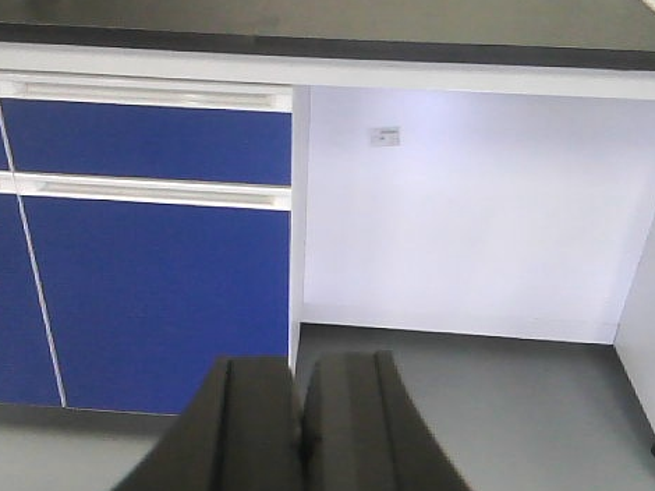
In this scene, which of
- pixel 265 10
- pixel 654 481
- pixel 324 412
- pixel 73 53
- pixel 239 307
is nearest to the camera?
pixel 324 412

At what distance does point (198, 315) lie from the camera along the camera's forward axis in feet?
3.553

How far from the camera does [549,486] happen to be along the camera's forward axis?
1169 millimetres

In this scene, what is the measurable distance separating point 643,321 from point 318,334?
609 millimetres

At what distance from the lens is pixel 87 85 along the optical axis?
87.9 cm

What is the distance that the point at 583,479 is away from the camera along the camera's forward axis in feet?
3.886

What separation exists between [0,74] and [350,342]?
842 mm

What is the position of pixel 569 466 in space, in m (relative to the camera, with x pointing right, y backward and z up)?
(0.409, -1.204, -0.374)

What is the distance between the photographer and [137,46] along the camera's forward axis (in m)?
0.834

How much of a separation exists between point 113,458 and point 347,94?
752mm

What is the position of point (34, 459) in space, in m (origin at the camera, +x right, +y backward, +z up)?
(-0.506, -1.189, -0.369)

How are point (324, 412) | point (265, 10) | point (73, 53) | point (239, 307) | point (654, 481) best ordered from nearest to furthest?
point (324, 412), point (73, 53), point (265, 10), point (239, 307), point (654, 481)

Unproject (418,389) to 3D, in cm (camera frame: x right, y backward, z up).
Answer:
(17.4, -133.2, -27.5)

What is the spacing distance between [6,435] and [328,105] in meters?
0.819

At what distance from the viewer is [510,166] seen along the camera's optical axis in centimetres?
125.3

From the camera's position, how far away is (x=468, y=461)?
1.201 m

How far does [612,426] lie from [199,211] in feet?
2.773

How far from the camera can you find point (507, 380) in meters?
1.362

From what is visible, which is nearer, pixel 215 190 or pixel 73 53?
pixel 73 53

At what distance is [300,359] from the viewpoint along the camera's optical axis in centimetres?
139.8

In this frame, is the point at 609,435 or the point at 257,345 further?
the point at 609,435

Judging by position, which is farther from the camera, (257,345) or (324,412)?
(257,345)

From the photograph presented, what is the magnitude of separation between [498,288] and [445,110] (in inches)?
15.70
